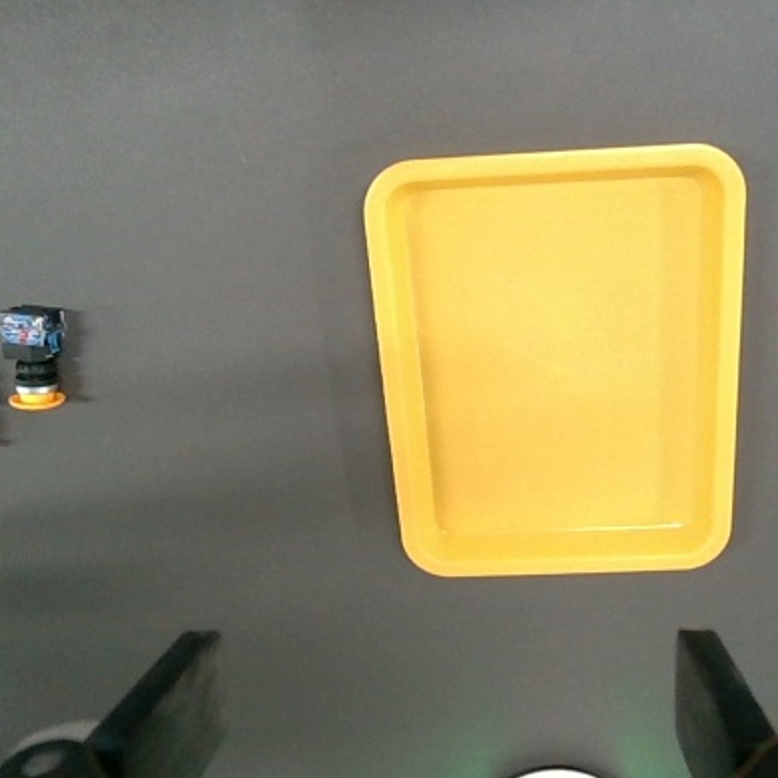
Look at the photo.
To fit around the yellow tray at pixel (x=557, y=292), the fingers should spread 26.5 cm.
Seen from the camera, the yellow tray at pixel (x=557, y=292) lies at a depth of 58.5 cm.
